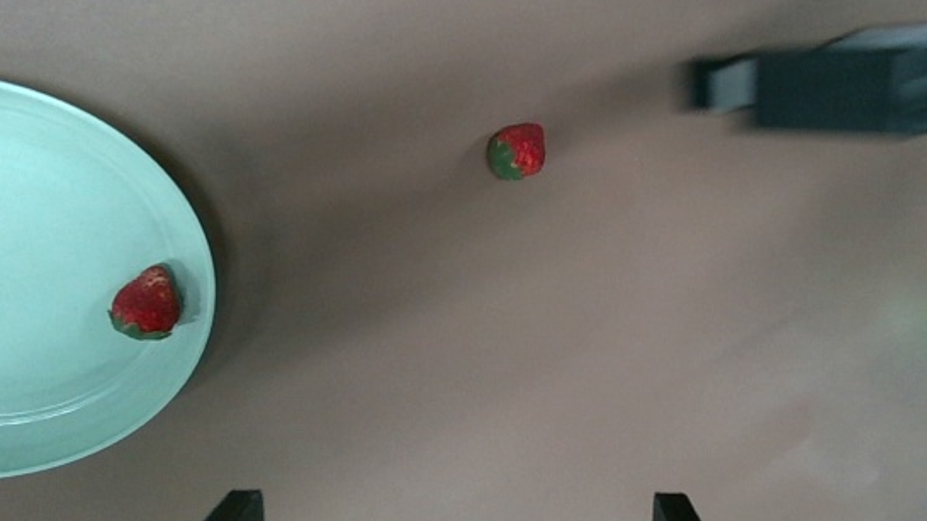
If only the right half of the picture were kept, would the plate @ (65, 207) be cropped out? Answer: yes
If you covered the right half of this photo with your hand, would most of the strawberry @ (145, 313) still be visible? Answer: yes
